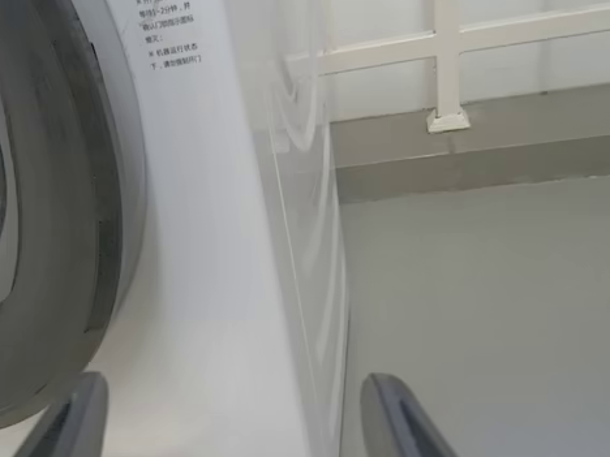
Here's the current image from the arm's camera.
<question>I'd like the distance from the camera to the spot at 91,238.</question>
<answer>33.9 centimetres</answer>
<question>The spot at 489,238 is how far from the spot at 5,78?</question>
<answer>73.5 centimetres</answer>
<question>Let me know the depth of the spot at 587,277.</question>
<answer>80.9 centimetres</answer>
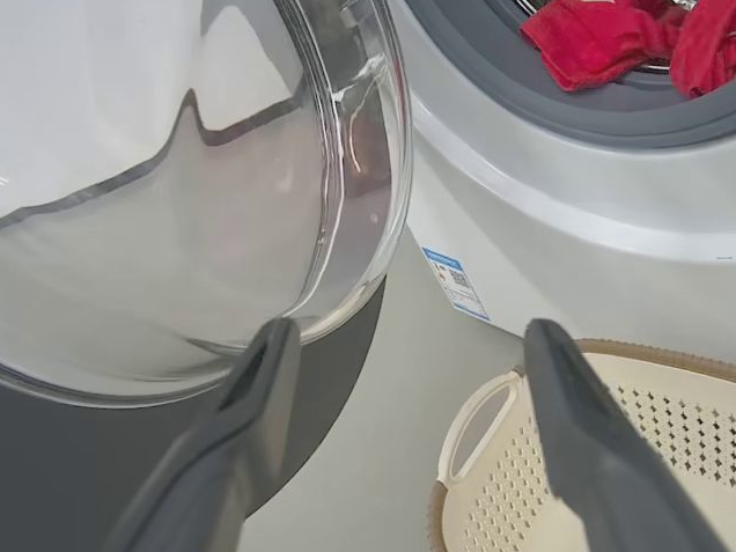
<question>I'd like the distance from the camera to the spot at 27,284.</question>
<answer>21.7 centimetres</answer>
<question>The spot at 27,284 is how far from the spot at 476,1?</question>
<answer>33.5 centimetres</answer>
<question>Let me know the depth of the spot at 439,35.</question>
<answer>39.1 centimetres</answer>
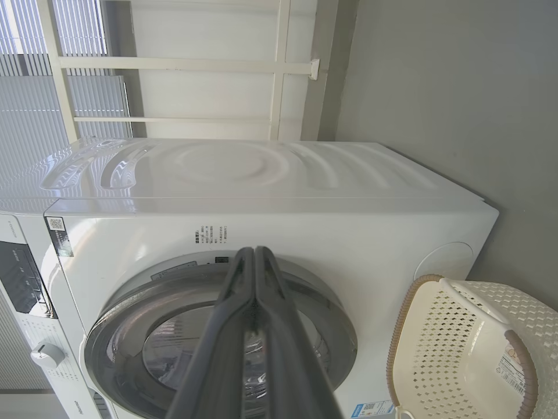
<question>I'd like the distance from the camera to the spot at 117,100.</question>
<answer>90.2 centimetres</answer>
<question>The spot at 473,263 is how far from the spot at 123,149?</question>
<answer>66.9 centimetres</answer>
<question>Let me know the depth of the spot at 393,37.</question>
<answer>69.6 centimetres</answer>
